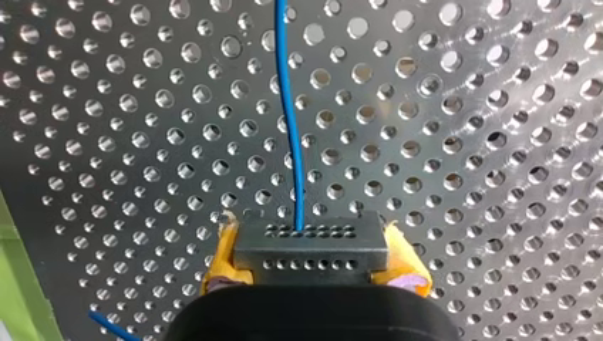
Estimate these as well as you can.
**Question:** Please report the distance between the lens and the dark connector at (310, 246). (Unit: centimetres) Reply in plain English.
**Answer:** The dark connector at (310, 246) has a depth from the camera of 11.6 cm.

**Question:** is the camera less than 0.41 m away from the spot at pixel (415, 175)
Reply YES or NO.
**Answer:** YES

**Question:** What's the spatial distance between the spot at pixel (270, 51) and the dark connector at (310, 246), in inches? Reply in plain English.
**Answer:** Between the spot at pixel (270, 51) and the dark connector at (310, 246), the distance is 4.7 in.

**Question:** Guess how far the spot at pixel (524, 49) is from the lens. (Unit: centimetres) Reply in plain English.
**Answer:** The distance between the lens and the spot at pixel (524, 49) is 19.0 cm.

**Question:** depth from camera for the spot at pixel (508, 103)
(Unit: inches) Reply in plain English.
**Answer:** In this image, the depth of the spot at pixel (508, 103) is roughly 7.9 in.

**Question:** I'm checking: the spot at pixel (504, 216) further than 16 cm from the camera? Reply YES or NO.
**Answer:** YES

